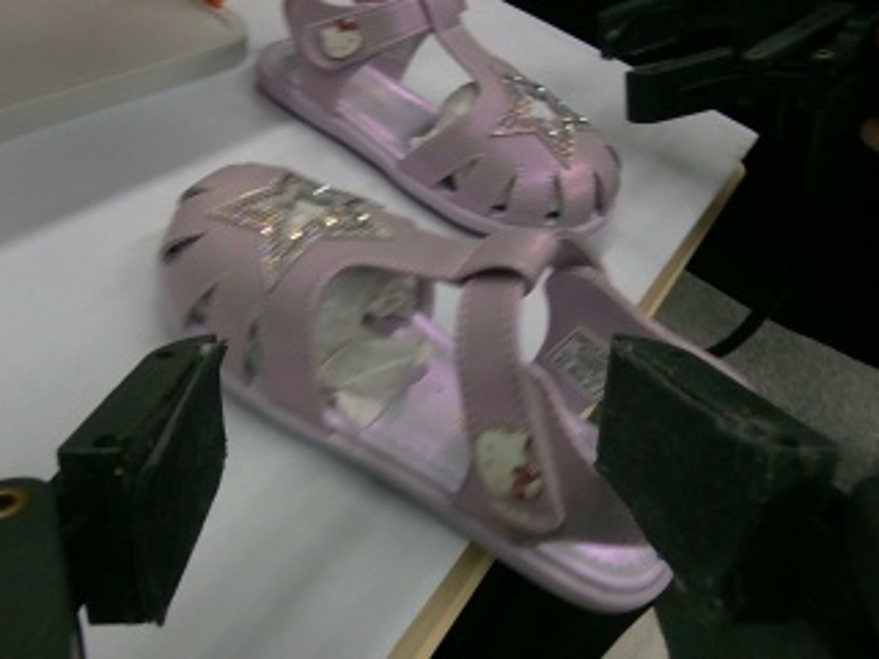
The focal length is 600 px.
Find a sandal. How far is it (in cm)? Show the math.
Location: (504, 160)
Edge pixels: (396, 181), (486, 52)
Apparent span = √((486 − 396)² + (181 − 52)²) = 157 px
Physical span ≈ 6.1 cm
Depth = focal length × physical span ÷ apparent span = 600 × 6.1 ÷ 157 = 23.3 cm
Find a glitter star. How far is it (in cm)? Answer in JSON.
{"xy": [298, 212], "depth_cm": 16.9}
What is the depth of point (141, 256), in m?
0.207
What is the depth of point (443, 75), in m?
0.349
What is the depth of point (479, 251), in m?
0.135
